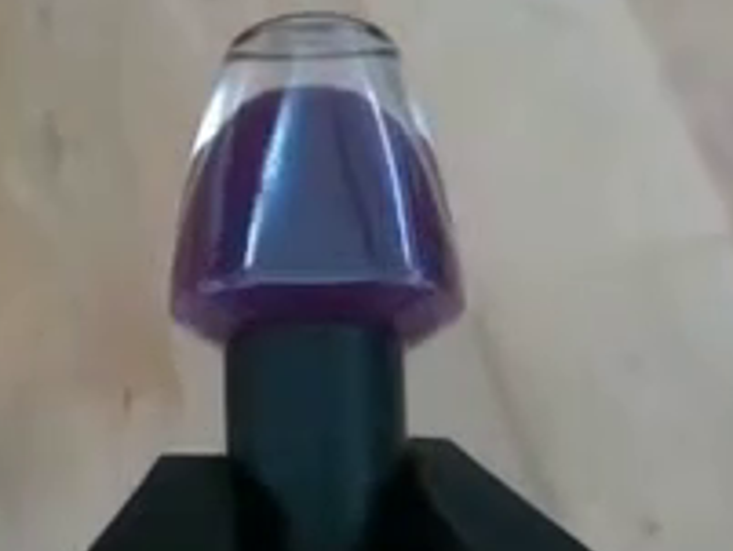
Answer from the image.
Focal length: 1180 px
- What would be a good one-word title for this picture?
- Polish
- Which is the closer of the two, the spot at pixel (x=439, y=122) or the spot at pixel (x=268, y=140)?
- the spot at pixel (x=268, y=140)
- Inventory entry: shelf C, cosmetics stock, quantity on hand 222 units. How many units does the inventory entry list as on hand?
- 222 units
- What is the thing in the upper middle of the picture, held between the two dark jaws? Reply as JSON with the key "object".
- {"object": "nail polish bottle"}
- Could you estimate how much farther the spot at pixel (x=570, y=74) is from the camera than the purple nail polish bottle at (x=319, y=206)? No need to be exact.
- about 11 cm
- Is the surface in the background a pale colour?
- Yes, the background surface is a pale beige.
